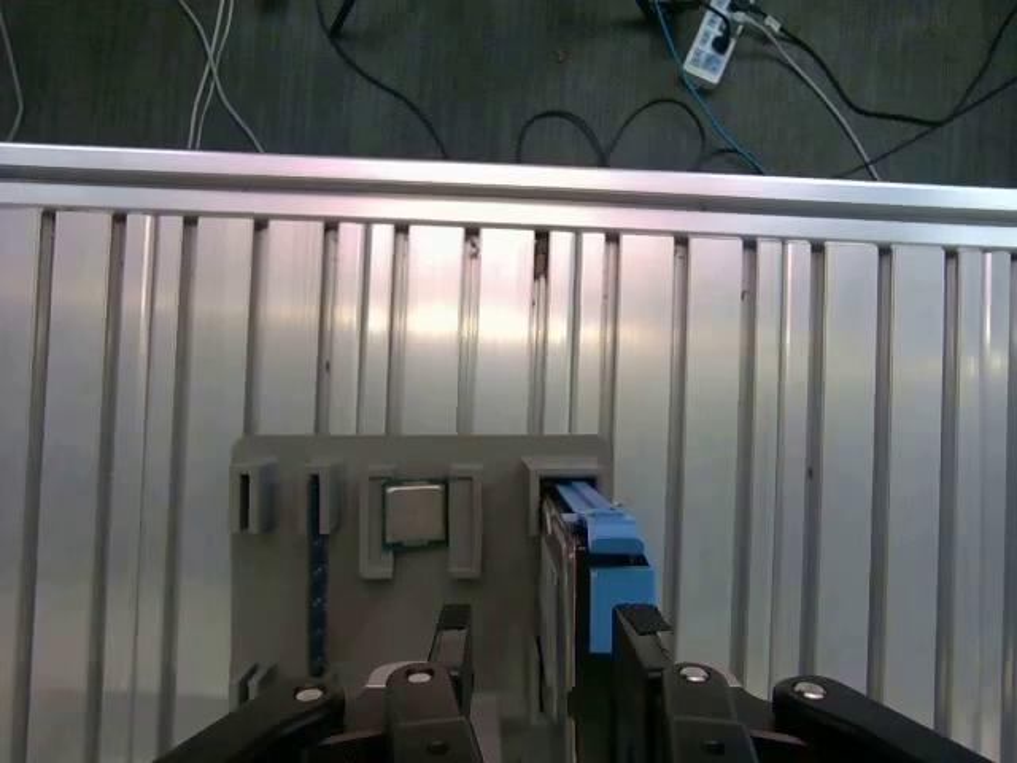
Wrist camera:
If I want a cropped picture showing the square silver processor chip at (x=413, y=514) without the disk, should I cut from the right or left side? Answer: Right
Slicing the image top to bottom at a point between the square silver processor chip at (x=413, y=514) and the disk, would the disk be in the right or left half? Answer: Right
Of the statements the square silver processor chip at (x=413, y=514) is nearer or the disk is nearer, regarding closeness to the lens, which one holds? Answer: The disk is nearer
